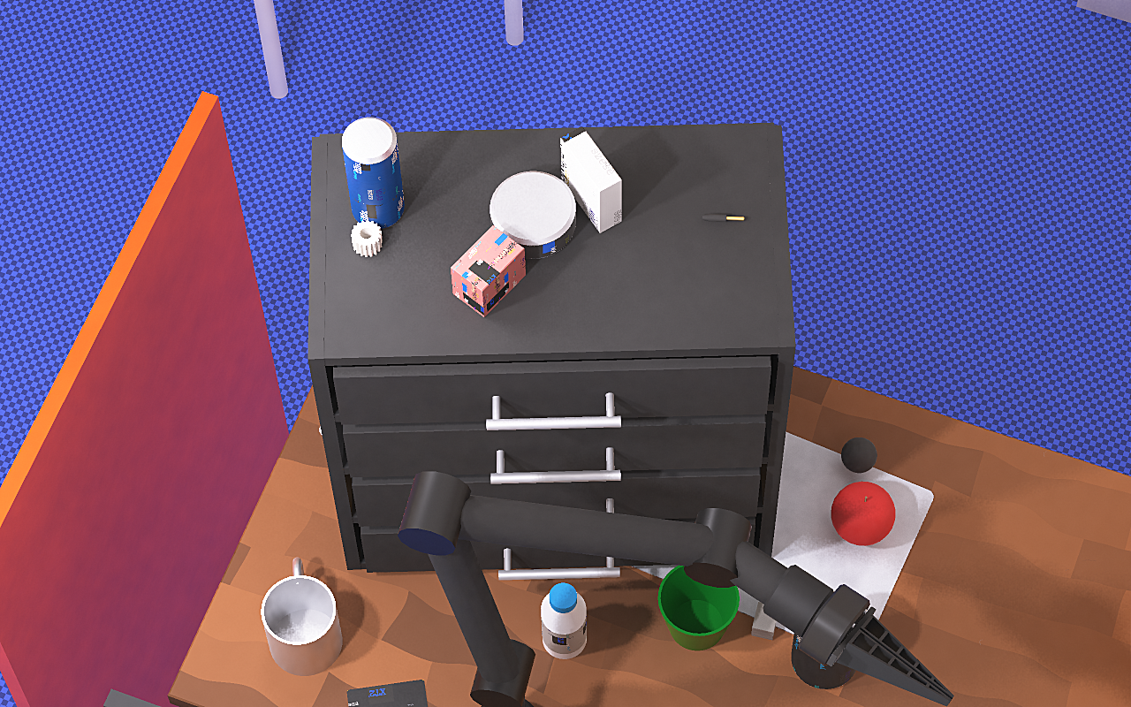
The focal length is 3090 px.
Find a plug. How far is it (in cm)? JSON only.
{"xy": [720, 217], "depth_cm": 307.5}
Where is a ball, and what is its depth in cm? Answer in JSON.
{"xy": [859, 455], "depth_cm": 348.6}
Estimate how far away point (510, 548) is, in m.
3.40
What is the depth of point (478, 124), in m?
4.81
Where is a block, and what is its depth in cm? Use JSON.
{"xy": [762, 624], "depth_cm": 341.0}
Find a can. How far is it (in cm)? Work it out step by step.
Location: (373, 171)
Endpoints: (346, 177), (400, 169)
Size in the image = √((400 - 346)² + (177 - 169)²) = 55 px
Actual size ≈ 5.2 cm
Distance = focal length × actual size / size in the image = 3090 × 5.2 / 55 = 292.1 cm
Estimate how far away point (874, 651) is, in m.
3.00
